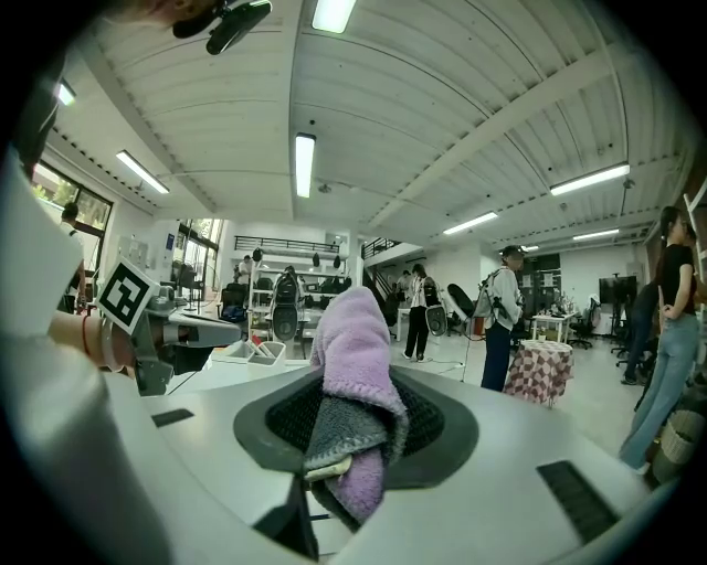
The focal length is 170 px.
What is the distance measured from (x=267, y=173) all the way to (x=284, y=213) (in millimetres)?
1363

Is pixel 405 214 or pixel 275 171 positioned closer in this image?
pixel 275 171

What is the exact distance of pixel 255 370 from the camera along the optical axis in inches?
16.12

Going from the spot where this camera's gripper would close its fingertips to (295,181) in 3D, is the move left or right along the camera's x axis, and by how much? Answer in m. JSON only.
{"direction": "left", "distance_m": 0.977}

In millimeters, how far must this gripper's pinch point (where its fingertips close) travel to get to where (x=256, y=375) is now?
470

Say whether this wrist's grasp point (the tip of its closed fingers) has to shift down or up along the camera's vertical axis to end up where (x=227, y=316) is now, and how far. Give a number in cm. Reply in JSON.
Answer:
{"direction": "down", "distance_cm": 60.0}

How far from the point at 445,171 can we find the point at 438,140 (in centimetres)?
43.1

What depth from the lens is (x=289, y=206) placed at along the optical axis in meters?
3.060

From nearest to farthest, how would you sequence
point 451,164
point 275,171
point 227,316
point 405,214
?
1. point 451,164
2. point 275,171
3. point 227,316
4. point 405,214

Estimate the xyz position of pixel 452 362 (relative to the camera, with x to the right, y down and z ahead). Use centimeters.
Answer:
(157.3, 129.2, 238.1)

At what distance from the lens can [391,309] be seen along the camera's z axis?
157.11 inches

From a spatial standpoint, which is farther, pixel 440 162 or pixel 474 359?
pixel 474 359

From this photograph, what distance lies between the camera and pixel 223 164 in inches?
72.70

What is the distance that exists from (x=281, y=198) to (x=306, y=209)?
676mm

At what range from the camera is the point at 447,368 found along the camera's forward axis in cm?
219.3

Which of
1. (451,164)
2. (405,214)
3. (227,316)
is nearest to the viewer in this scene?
(451,164)

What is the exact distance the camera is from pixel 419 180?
7.450 feet

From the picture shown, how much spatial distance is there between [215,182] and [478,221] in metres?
4.900

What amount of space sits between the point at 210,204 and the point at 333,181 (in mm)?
2874

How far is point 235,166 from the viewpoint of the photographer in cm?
193.3

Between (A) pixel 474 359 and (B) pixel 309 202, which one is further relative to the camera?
(B) pixel 309 202

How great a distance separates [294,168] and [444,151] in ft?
6.776

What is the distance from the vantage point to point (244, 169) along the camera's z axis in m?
2.044

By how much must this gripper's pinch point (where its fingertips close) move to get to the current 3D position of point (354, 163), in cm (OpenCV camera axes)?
(-3.4, -181.9, 202.0)

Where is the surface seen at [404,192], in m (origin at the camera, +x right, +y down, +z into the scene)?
(0.843, -1.615, 2.651)

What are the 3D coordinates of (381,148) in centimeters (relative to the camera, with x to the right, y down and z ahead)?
(32.4, -177.8, 180.9)

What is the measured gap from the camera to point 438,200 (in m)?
2.851
